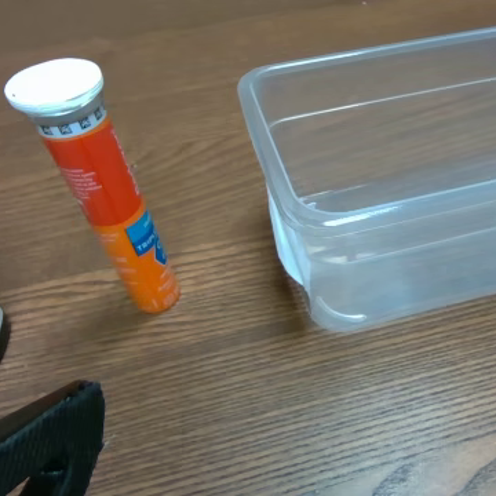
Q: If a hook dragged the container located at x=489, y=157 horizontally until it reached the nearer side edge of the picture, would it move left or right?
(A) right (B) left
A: A
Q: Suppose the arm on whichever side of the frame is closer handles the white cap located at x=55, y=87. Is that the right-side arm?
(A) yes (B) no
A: B
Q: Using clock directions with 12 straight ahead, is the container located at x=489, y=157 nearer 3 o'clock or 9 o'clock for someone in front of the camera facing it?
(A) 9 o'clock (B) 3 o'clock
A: A
